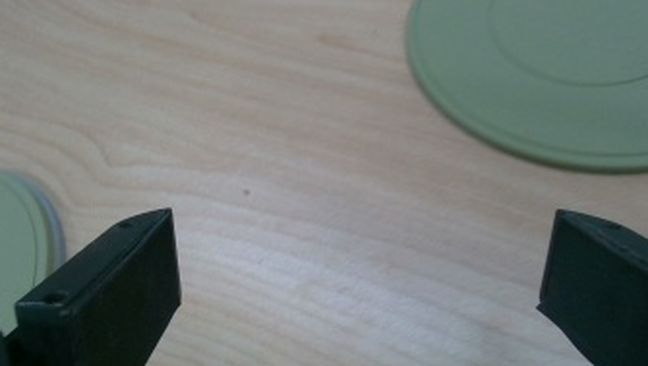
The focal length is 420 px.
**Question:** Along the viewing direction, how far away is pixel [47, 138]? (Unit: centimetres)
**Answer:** 23.5 cm.

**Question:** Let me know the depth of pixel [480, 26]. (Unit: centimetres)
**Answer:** 20.2 cm.

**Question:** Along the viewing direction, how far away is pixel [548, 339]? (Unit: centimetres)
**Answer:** 13.5 cm.

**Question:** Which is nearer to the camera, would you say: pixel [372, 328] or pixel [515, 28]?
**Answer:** Pixel [372, 328].

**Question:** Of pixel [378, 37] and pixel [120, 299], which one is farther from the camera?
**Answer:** Pixel [378, 37].

